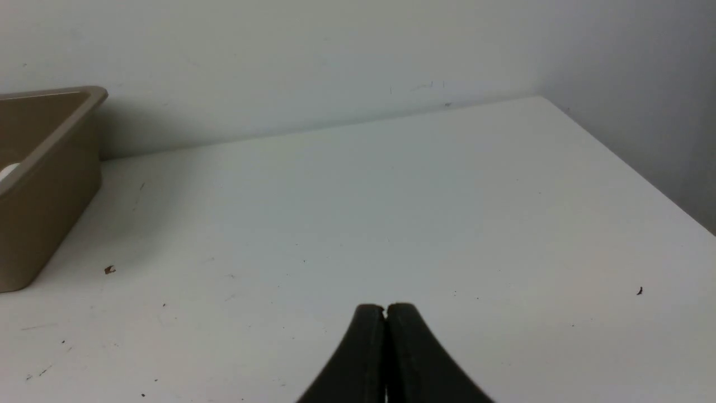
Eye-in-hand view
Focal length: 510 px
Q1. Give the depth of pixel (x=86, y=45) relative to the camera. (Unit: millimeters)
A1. 504 mm, roughly.

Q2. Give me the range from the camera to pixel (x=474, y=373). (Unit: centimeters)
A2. The camera is 29.3 cm from pixel (x=474, y=373).

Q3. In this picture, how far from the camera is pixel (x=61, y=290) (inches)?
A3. Roughly 15.2 in from the viewpoint.

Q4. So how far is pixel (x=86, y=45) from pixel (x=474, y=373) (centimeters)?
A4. Looks like 47.6 cm.

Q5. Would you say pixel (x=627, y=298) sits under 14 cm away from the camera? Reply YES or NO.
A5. NO

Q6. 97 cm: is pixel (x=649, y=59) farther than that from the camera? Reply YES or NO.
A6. NO

